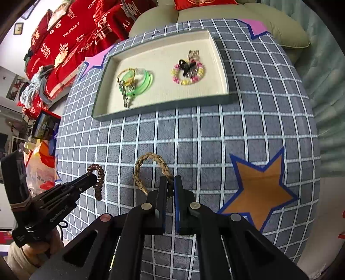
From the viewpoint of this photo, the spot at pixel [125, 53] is 0.291 m away.
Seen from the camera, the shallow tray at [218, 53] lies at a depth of 0.199 m.
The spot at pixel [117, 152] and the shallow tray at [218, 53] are 0.286 m apart.
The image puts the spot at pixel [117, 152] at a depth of 0.260 m.
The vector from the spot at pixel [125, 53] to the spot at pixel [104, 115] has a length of 0.204 m.
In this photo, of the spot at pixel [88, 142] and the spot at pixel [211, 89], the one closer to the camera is the spot at pixel [211, 89].
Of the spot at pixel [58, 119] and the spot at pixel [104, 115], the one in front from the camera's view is the spot at pixel [104, 115].
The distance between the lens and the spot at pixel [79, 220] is 0.275 m.
